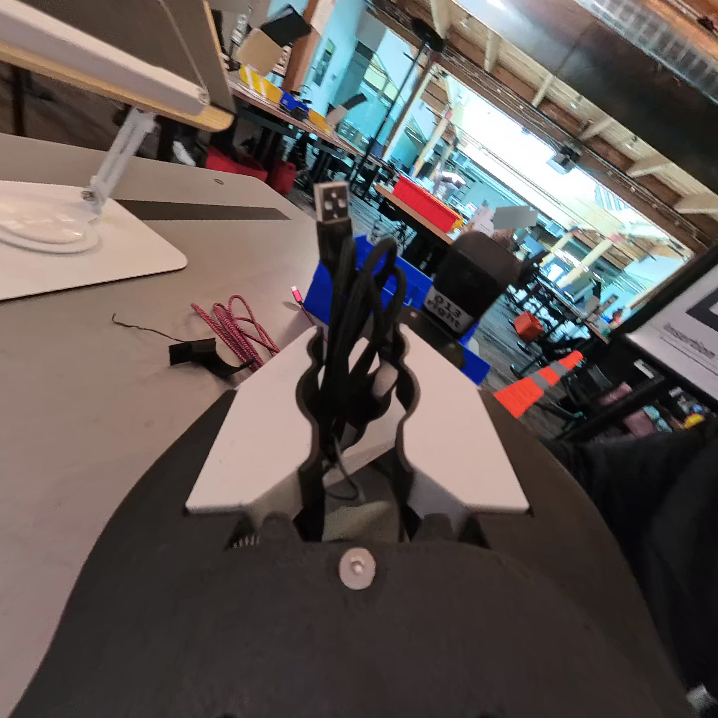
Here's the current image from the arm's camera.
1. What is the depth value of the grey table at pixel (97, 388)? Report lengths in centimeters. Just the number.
22.3
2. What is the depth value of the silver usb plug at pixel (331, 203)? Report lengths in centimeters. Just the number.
11.8
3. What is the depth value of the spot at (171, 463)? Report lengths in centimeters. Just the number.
7.1
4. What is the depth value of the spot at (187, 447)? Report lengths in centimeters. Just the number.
7.5
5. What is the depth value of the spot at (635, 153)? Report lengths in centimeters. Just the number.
498.4
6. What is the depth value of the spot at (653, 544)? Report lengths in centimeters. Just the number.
29.9
